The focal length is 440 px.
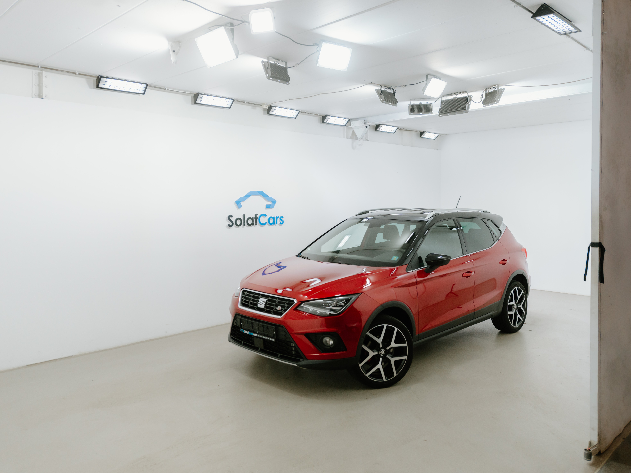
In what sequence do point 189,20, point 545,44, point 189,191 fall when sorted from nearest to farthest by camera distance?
point 189,20 → point 545,44 → point 189,191

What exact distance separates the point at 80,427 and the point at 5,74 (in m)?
3.28

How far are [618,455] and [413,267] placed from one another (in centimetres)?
186

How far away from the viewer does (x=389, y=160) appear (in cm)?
812

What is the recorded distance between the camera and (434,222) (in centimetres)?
424

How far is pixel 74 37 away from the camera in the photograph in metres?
3.53

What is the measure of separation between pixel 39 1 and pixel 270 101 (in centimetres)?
328

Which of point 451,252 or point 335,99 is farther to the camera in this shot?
point 335,99

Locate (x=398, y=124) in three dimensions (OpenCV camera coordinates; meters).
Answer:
(1.46, -1.99, 7.79)

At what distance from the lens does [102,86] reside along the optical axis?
4668mm

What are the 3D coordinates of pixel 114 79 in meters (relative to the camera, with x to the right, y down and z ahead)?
(-2.15, -1.67, 4.71)

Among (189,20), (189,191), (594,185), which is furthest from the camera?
(189,191)

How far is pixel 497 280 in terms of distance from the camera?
4631mm

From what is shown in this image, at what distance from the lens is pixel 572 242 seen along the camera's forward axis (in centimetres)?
741

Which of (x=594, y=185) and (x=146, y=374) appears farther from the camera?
(x=146, y=374)

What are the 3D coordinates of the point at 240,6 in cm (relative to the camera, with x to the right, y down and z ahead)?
(-51, -156, 300)

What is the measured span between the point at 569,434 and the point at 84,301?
450cm

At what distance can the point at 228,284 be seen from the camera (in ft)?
19.1

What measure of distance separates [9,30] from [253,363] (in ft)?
11.1

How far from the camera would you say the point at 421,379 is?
12.4 ft

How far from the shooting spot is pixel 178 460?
2654 mm

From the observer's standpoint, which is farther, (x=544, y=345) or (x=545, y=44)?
(x=544, y=345)

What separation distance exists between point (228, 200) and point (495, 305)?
11.4ft
